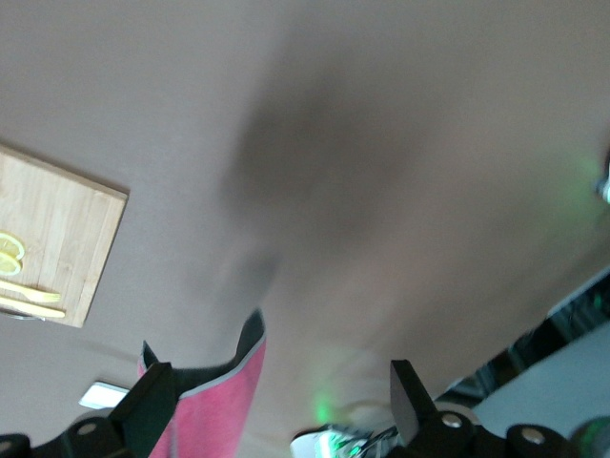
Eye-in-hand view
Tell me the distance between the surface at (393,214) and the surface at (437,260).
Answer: 135 mm
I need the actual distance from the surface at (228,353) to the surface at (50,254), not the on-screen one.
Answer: 382 mm
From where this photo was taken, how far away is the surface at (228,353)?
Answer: 774 mm
